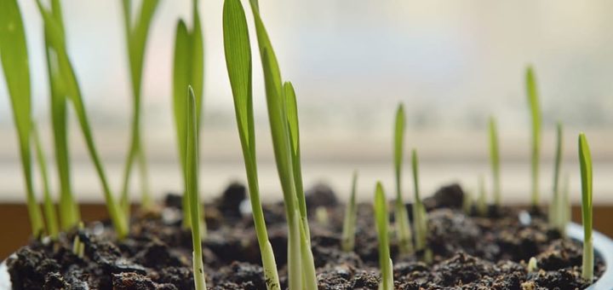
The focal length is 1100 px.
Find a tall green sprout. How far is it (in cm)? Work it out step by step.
Position in the image: (399, 200)
Edge pixels: (398, 107), (404, 253)
Apparent span = sqrt((404 - 398)^2 + (253 - 107)^2) = 146 px
Physical span: about 3.7 cm
Depth = focal length * physical span / apparent span = 1100 * 3.7 / 146 = 27.9 cm
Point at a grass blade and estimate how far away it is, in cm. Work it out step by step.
Position in the image: (586, 206)
Edge pixels: (582, 133), (589, 280)
Apparent span = sqrt((589 - 582)^2 + (280 - 133)^2) = 147 px
Physical span: about 3.1 cm
Depth = focal length * physical span / apparent span = 1100 * 3.1 / 147 = 23.2 cm
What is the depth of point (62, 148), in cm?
28.0
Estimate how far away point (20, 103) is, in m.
0.27
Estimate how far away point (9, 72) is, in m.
0.26
